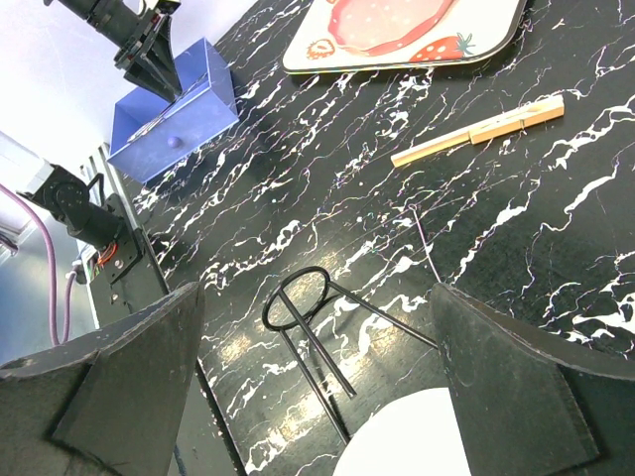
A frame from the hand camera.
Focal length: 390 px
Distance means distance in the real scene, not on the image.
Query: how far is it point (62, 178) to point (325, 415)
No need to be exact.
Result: 20 inches
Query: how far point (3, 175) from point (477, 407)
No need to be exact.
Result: 25 inches
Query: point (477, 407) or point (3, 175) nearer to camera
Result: Point (477, 407)
